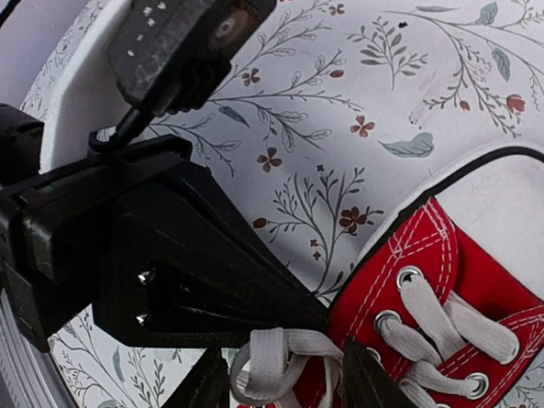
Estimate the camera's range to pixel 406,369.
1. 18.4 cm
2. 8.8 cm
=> 2
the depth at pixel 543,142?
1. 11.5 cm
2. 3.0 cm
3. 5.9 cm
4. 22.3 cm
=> 1
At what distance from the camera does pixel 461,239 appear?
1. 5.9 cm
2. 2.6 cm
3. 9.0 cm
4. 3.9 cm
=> 3
